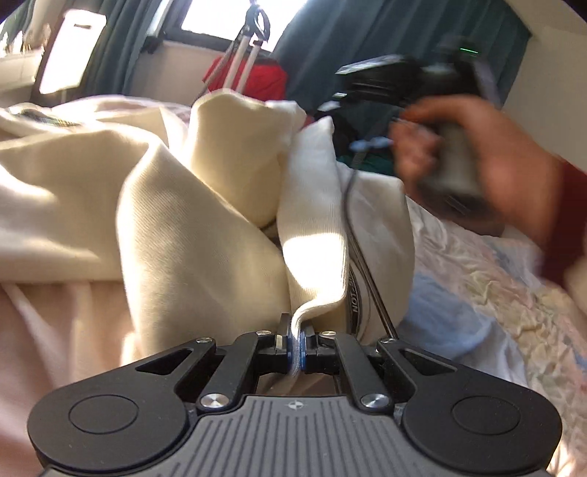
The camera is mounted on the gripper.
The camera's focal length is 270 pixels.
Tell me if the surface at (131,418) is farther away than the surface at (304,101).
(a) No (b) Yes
a
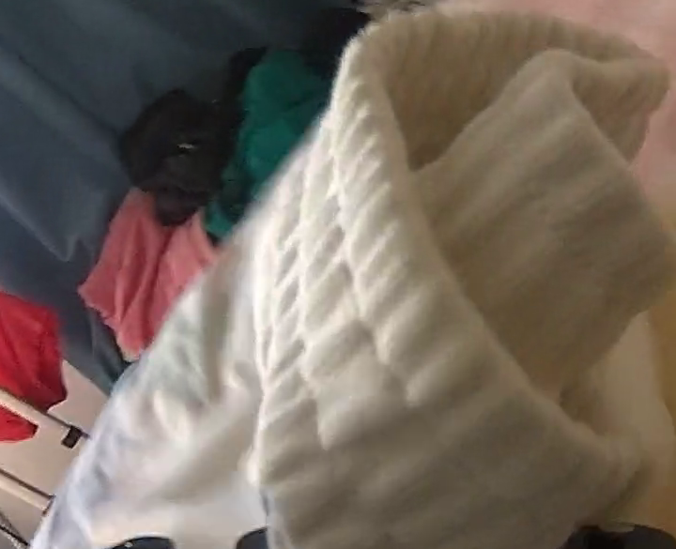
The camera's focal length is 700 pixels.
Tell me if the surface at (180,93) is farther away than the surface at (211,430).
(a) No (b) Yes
b
